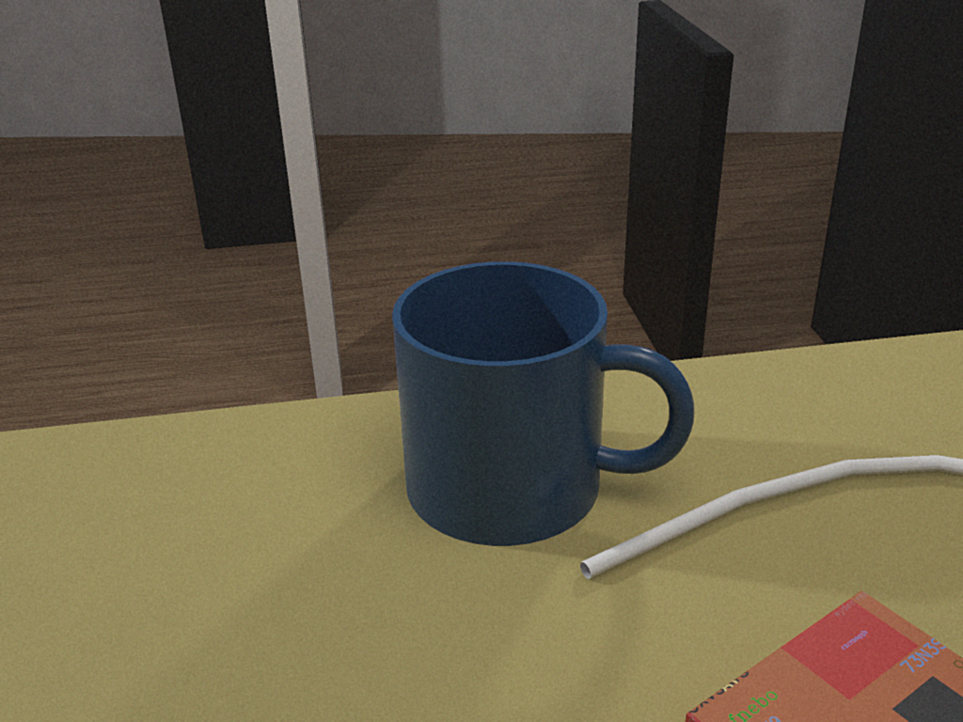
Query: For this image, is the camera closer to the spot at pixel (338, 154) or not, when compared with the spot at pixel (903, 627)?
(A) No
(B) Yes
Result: (A)
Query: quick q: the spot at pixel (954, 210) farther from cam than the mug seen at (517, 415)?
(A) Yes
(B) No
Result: (A)
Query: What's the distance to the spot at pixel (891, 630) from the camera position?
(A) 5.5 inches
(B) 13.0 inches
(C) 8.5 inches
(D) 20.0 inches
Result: (B)
